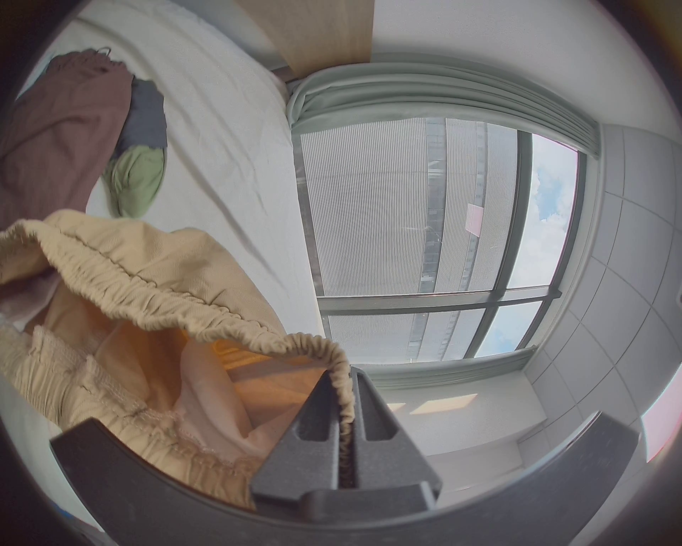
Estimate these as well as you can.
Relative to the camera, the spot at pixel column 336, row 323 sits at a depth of 1576 mm.
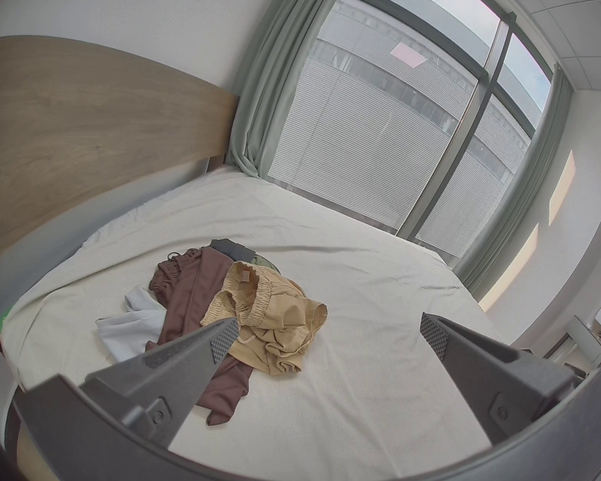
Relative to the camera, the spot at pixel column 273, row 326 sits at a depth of 385 mm.
